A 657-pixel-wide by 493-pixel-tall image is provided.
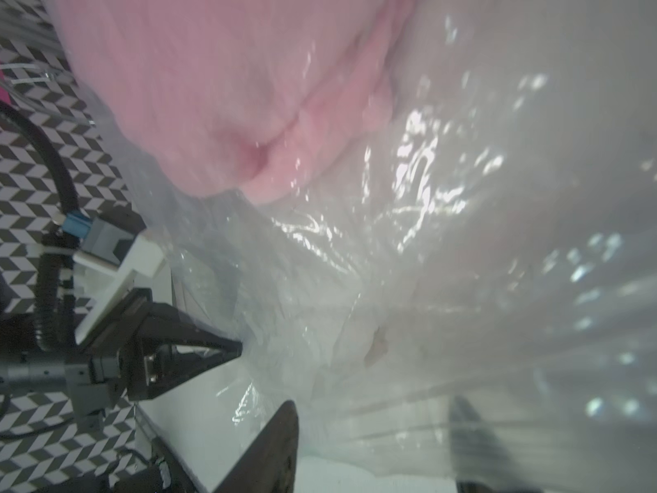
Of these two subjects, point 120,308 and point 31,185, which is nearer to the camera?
point 120,308

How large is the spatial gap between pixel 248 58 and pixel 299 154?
0.034 m

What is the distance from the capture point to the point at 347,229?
0.143 metres

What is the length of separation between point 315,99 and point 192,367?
0.798 ft

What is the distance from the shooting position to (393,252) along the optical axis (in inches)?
4.98

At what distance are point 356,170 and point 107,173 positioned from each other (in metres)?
0.740

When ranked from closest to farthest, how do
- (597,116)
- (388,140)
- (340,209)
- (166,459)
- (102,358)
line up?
(597,116)
(388,140)
(340,209)
(102,358)
(166,459)

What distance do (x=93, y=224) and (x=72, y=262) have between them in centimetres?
3.3

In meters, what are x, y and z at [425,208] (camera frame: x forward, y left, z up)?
(0.109, -0.039, 0.014)

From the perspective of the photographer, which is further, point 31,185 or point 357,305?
point 31,185

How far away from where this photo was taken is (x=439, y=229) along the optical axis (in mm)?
108

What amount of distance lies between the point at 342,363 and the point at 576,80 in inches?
6.34

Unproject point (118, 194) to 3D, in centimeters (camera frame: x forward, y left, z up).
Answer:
(66.2, 48.6, 11.3)

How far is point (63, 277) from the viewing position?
0.201 m

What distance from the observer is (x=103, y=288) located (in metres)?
0.217

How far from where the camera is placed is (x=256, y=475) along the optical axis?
2.45 inches

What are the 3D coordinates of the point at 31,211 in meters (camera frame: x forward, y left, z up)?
(0.565, 0.582, 0.063)

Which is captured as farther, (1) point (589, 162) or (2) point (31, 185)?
(2) point (31, 185)

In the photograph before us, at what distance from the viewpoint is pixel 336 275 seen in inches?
6.21

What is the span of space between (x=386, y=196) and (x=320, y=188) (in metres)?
0.037

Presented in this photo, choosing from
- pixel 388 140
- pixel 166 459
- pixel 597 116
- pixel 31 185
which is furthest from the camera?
pixel 31 185

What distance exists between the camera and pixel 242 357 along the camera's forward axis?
0.260m

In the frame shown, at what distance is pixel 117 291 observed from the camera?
21.3cm
